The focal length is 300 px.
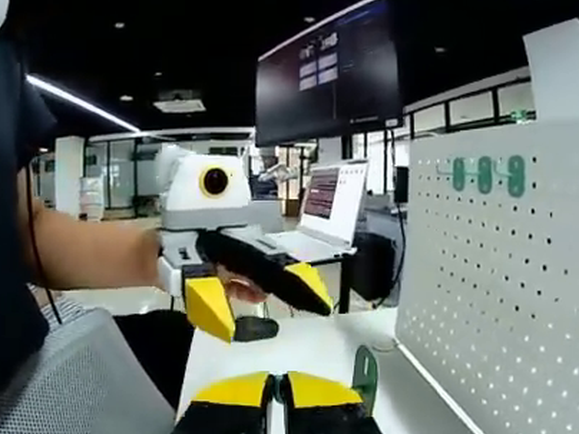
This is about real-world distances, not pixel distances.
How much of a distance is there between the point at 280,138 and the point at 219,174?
0.73 meters

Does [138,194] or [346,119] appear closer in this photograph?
[346,119]

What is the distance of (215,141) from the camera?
5.37 m

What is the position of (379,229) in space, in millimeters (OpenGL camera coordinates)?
(909, -125, -2983)

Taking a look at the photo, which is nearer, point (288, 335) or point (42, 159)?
point (288, 335)

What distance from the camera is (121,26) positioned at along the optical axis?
224.0 cm

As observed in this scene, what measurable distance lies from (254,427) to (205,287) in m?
0.11

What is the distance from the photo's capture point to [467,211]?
0.34m

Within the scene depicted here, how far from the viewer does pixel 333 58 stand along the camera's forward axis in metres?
0.72

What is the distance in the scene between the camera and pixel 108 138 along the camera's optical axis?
199.63 inches

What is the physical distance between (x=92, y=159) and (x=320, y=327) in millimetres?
6190

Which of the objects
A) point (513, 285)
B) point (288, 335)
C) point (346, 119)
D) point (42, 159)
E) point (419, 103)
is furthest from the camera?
point (42, 159)

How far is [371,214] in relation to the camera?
315.3 centimetres

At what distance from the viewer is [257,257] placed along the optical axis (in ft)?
0.75

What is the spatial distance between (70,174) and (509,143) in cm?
689.4

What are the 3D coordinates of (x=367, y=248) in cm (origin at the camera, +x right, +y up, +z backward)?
(74.1, -29.3, -279.7)

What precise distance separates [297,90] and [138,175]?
5.32 m

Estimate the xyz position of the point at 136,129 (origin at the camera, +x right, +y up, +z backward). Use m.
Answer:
(-2.877, 1.705, -5.092)

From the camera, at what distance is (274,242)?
255 millimetres

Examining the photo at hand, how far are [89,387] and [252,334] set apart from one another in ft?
1.14

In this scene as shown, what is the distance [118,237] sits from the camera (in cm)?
29.7

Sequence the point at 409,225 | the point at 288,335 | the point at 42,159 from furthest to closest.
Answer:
the point at 42,159 > the point at 288,335 > the point at 409,225

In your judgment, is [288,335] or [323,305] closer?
[323,305]
